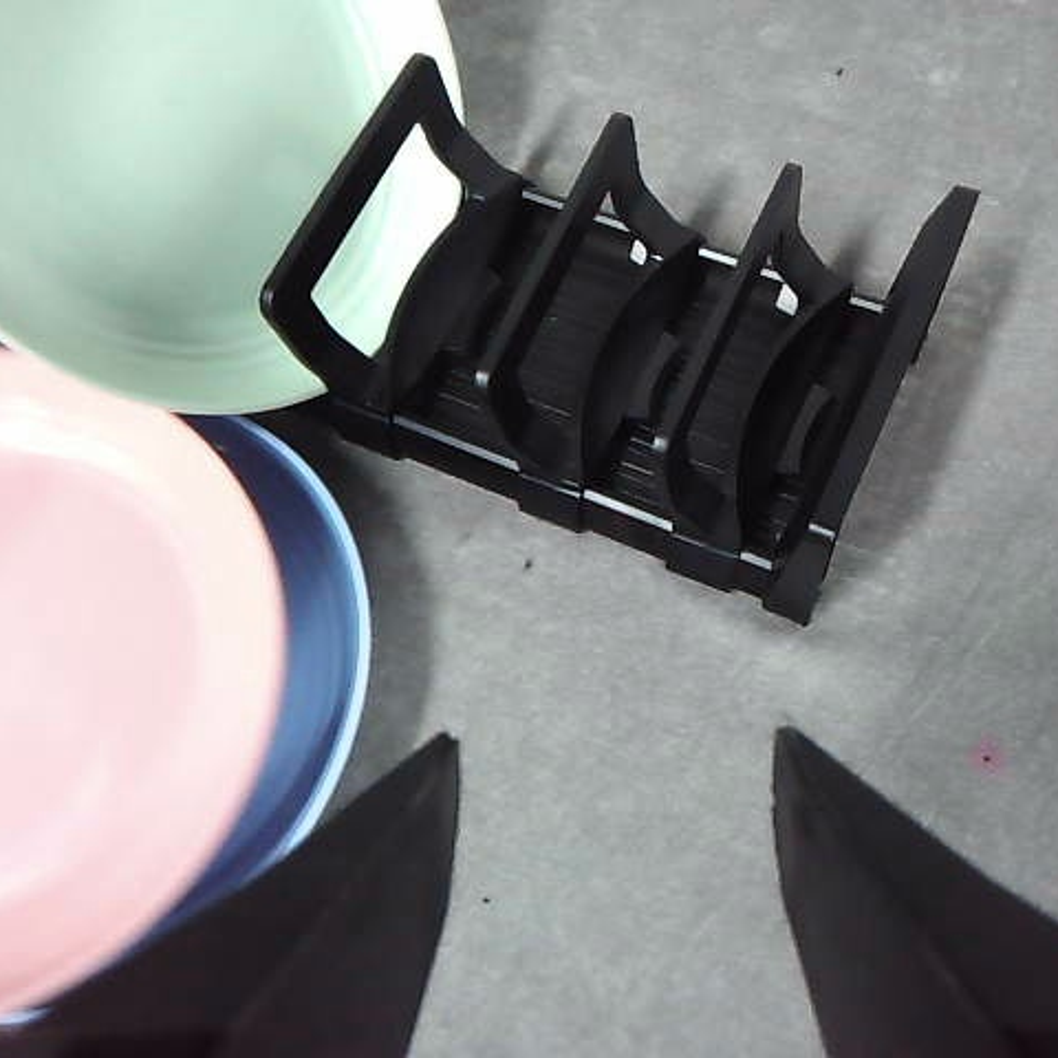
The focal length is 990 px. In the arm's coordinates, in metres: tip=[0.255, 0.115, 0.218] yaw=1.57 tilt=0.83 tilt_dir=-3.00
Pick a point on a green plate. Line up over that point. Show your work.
Green plate: pixel (111, 164)
Spot straight below the gripper: (700, 905)
Error right in the picture ≈ -0.173 m
Error up in the picture ≈ 0.209 m
Picture right, in the arm's axes = (cos(yaw), sin(yaw)) = (cos(1.57), sin(1.57)) = (0.001, 1.000)
Picture up, in the arm's axes = (-sin(yaw), cos(yaw)) = (-1.000, 0.001)
Move = error right × picture right + error up × picture up = -0.173 × (0.001, 1.000) + 0.209 × (-1.000, 0.001) = (-0.209, -0.173) m
Target = tip + move = (0.255, 0.115) + (-0.209, -0.173) = (0.046, -0.058) m
Distance to move = √((-0.209)² + (-0.173)²) = 0.271 m
Lined up already (within 0.02 m)? 0.271 ≥ 0.02, so no
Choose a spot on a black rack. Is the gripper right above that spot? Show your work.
Black rack: pixel (697, 353)
Spot straight below the gripper: (700, 905)
Error right in the picture ≈ 0.008 m
Error up in the picture ≈ 0.136 m
Picture right, in the arm's axes = (cos(yaw), sin(yaw)) = (cos(1.57), sin(1.57)) = (0.001, 1.000)
Picture up, in the arm's axes = (-sin(yaw), cos(yaw)) = (-1.000, 0.001)
Move = error right × picture right + error up × picture up = 0.008 × (0.001, 1.000) + 0.136 × (-1.000, 0.001) = (-0.136, 0.008) m
Target = tip + move = (0.255, 0.115) + (-0.136, 0.008) = (0.119, 0.123) m
Distance to move = √((-0.136)² + 0.008²) = 0.136 m
Lined up (within 0.02 m)? 0.136 ≥ 0.02, so no
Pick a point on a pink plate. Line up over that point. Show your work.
Pink plate: pixel (91, 605)
Spot straight below the gripper: (700, 905)
Error right in the picture ≈ -0.204 m
Error up in the picture ≈ 0.095 m
Picture right, in the arm's axes = (cos(yaw), sin(yaw)) = (cos(1.57), sin(1.57)) = (0.001, 1.000)
Picture up, in the arm's axes = (-sin(yaw), cos(yaw)) = (-1.000, 0.001)
Move = error right × picture right + error up × picture up = -0.204 × (0.001, 1.000) + 0.095 × (-1.000, 0.001) = (-0.095, -0.204) m
Target = tip + move = (0.255, 0.115) + (-0.095, -0.204) = (0.160, -0.089) m
Distance to move = √((-0.095)² + (-0.204)²) = 0.225 m
Lined up already (within 0.02 m)? 0.225 ≥ 0.02, so no
